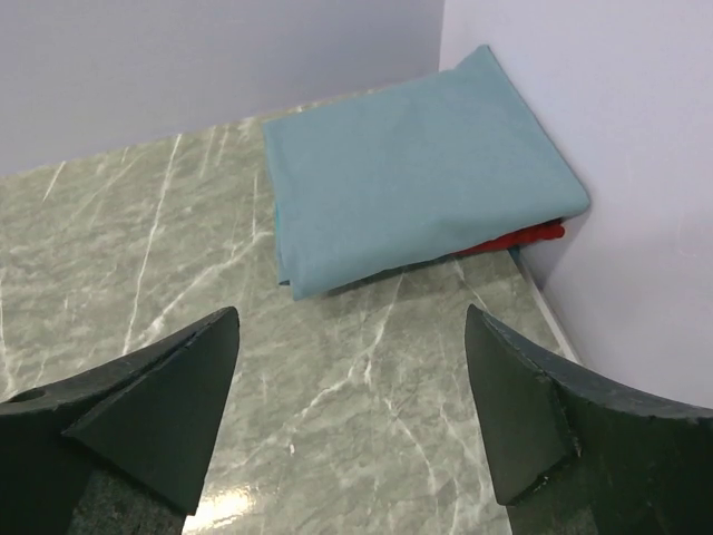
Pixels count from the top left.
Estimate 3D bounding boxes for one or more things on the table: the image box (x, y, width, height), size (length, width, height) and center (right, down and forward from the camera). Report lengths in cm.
blue-gray folded cloth: [264, 46, 325, 254]; [25.4, 22.0, 11.2]; [4.3, -8.8, 44.3] cm

